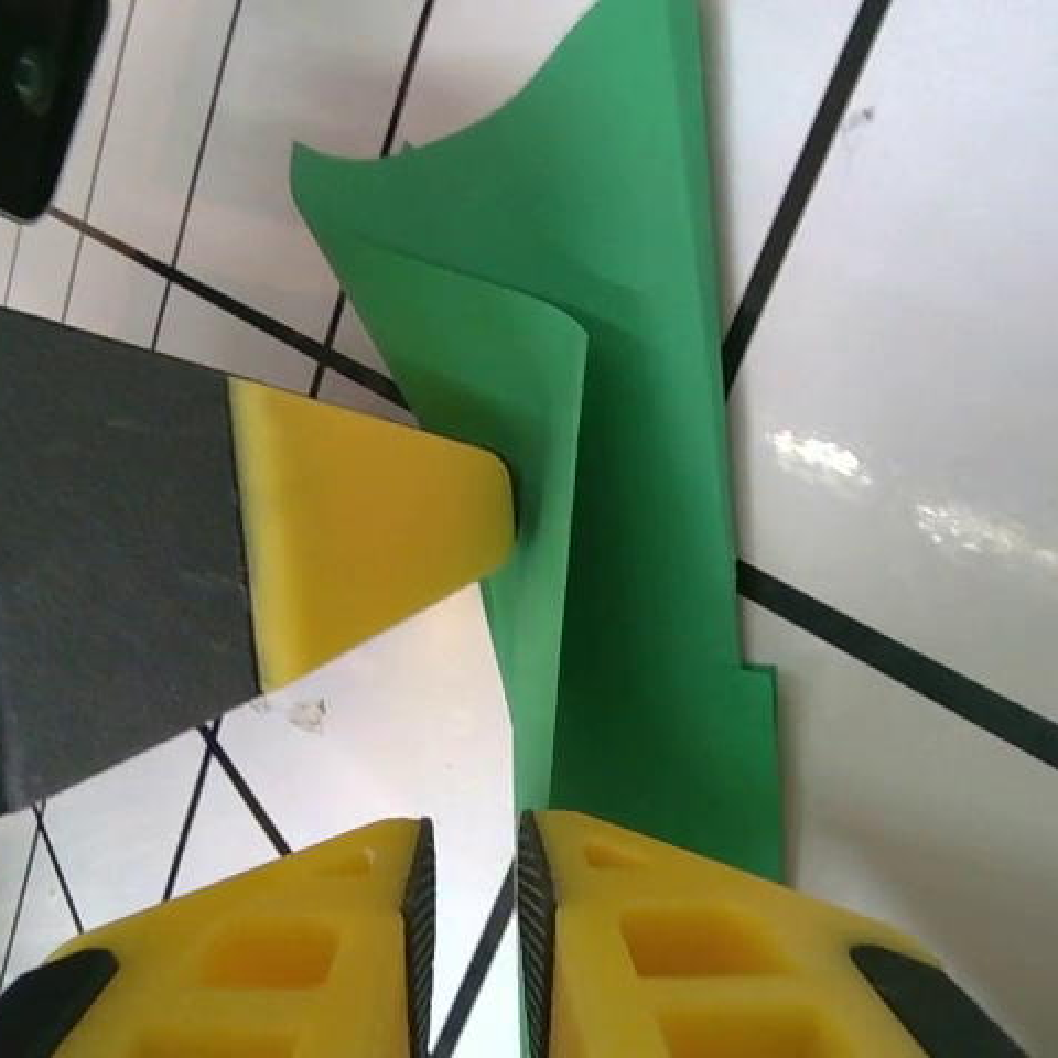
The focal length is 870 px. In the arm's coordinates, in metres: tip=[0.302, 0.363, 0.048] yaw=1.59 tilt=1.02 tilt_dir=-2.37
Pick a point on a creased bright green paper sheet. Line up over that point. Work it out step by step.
Creased bright green paper sheet: pixel (521, 263)
Spot straight below the gripper: (669, 831)
Error right in the picture ≈ -0.018 m
Error up in the picture ≈ 0.089 m
Picture right, in the arm's axes = (cos(yaw), sin(yaw)) = (cos(1.59), sin(1.59)) = (-0.019, 1.000)
Picture up, in the arm's axes = (-sin(yaw), cos(yaw)) = (-1.000, -0.019)
Move = error right * picture right + error up * picture up = -0.018 * (-0.019, 1.000) + 0.089 * (-1.000, -0.019) = (-0.089, -0.020) m
New position = tip + move = (0.302, 0.363) + (-0.089, -0.020) = (0.213, 0.343) m
Length of the move = sqrt((-0.089)^2 + (-0.020)^2) = 0.091 m
Lined up before moving (within 0.02 m)? 0.091 >= 0.02, so no
